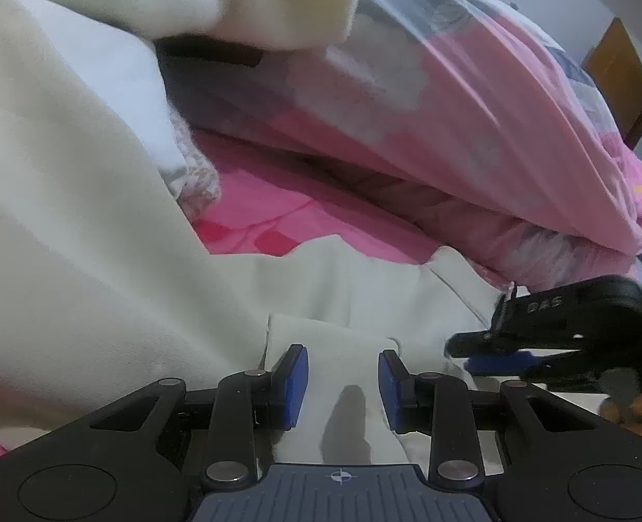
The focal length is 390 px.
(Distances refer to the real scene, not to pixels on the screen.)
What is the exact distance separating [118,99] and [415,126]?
275mm

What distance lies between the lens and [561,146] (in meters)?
0.337

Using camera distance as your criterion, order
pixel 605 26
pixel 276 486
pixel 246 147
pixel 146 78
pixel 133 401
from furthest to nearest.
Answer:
1. pixel 605 26
2. pixel 246 147
3. pixel 146 78
4. pixel 133 401
5. pixel 276 486

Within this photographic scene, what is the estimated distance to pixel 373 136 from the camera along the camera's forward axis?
1.200 feet

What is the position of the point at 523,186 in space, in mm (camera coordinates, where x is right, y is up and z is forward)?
(223, 84, 388)

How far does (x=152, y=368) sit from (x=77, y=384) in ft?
0.086

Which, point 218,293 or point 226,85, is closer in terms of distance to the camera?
point 218,293

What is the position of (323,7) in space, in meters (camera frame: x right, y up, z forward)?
(-0.001, 0.194, 0.255)

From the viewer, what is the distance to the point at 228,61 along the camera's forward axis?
30.3 cm

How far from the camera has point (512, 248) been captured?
1.635 feet

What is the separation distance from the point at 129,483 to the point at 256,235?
22.9 cm

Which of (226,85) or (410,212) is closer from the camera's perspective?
(226,85)

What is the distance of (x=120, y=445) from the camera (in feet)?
0.206

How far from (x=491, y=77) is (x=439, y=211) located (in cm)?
20.5

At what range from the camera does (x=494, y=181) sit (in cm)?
38.9

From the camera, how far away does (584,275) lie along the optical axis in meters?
0.518

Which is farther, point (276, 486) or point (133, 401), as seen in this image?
point (133, 401)

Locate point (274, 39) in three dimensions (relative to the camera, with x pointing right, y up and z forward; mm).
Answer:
(-39, 174, 273)

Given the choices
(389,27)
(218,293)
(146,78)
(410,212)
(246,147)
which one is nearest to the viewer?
(218,293)

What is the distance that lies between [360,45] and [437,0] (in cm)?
9.1

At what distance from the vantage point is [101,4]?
15.2 centimetres

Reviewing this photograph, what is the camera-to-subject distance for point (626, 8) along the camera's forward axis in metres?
1.584

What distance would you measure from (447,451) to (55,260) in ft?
0.382
